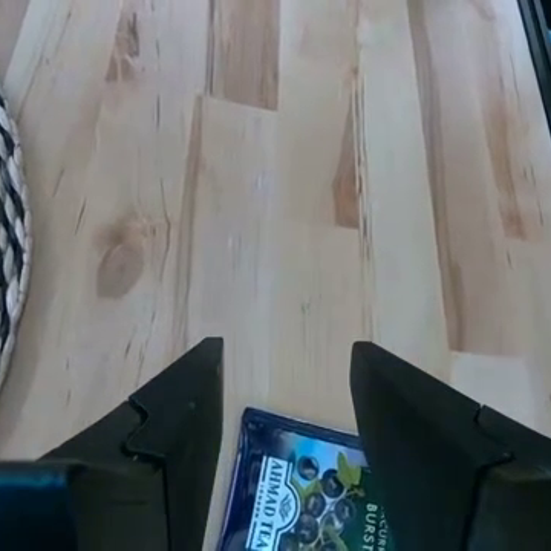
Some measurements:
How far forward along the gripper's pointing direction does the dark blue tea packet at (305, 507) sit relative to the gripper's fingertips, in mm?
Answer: roughly 47 millimeters
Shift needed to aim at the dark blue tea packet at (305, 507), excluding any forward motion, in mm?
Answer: right 9 millimeters / down 87 millimeters
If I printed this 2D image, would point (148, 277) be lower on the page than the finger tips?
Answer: no
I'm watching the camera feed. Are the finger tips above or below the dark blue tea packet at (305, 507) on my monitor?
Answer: above
